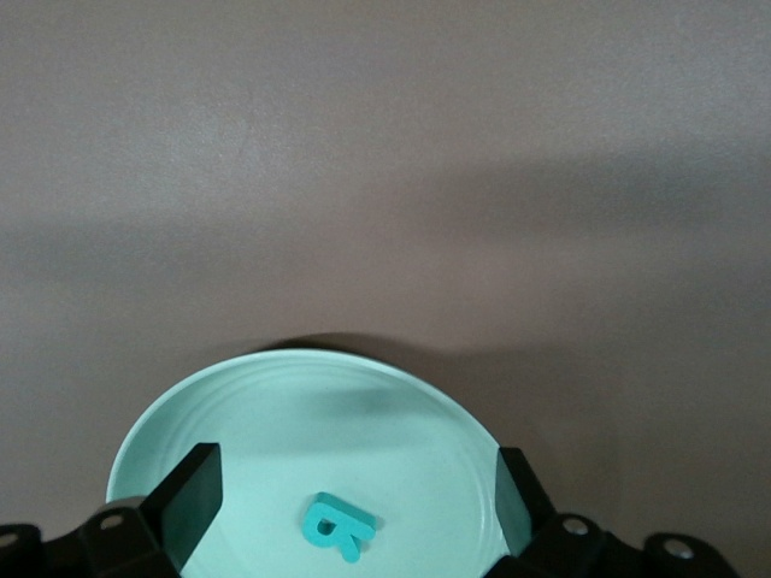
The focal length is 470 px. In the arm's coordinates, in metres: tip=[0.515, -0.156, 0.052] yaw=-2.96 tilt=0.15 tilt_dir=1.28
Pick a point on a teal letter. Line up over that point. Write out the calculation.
Teal letter: pixel (336, 526)
Where the gripper would land: (375, 402)
Offset right in the picture ≈ -0.020 m
Offset up in the picture ≈ -0.063 m
Picture right, in the arm's axes = (cos(yaw), sin(yaw)) = (cos(-2.96), sin(-2.96)) = (-0.984, -0.181)
Picture up, in the arm's axes = (-sin(yaw), cos(yaw)) = (0.181, -0.984)
Move = offset right × picture right + offset up × picture up = -0.020 × (-0.984, -0.181) + (-0.063) × (0.181, -0.984) = (0.008, 0.066) m
New position = tip + move = (0.515, -0.156) + (0.008, 0.066) = (0.523, -0.090) m
Length of the move = √(0.008² + 0.066²) = 0.066 m
Lined up before the move (within 0.02 m)? 0.066 ≥ 0.02, so no
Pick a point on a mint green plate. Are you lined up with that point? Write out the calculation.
Mint green plate: pixel (277, 416)
Where the gripper would land: (375, 402)
Offset right in the picture ≈ -0.047 m
Offset up in the picture ≈ -0.009 m
Picture right, in the arm's axes = (cos(yaw), sin(yaw)) = (cos(-2.96), sin(-2.96)) = (-0.984, -0.181)
Picture up, in the arm's axes = (-sin(yaw), cos(yaw)) = (0.181, -0.984)
Move = offset right × picture right + offset up × picture up = -0.047 × (-0.984, -0.181) + (-0.009) × (0.181, -0.984) = (0.045, 0.017) m
New position = tip + move = (0.515, -0.156) + (0.045, 0.017) = (0.560, -0.139) m
Length of the move = √(0.045² + 0.017²) = 0.048 m
Lined up (within 0.02 m)? 0.048 ≥ 0.02, so no
